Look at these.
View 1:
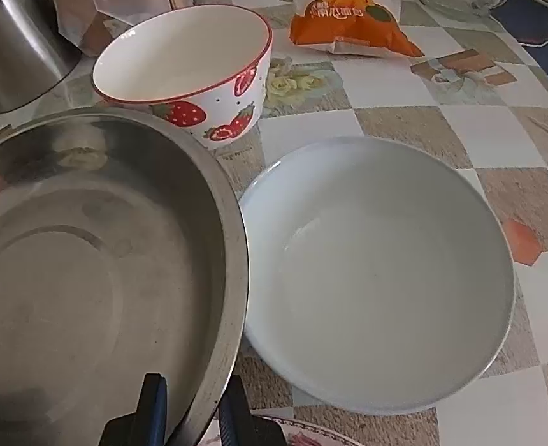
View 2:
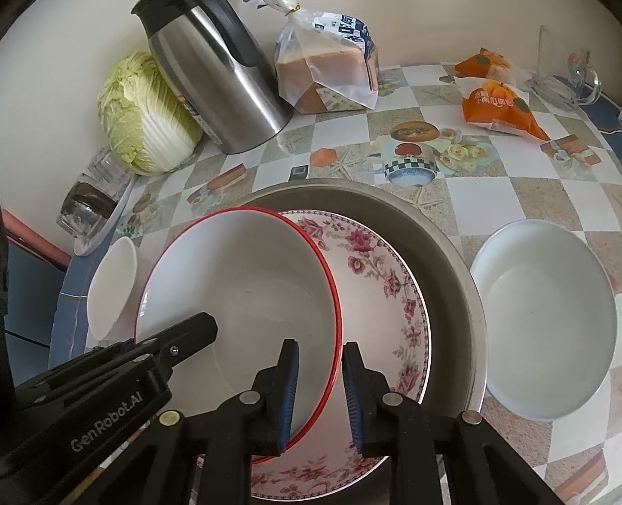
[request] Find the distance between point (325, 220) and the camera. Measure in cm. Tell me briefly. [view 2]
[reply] The camera is 17.2 cm from point (325, 220).
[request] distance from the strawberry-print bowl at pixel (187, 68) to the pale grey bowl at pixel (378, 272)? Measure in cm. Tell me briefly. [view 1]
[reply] Looks like 20.2 cm.
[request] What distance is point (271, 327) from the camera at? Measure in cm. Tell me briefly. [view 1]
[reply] It's 14.7 cm away.
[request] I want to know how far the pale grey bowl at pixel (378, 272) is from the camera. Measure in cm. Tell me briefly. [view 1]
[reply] 17.6 cm.
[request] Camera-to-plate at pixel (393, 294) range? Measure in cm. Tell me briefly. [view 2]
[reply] Around 14.1 cm.
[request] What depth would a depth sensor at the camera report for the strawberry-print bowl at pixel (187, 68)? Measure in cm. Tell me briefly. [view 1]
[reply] Depth: 27.4 cm.
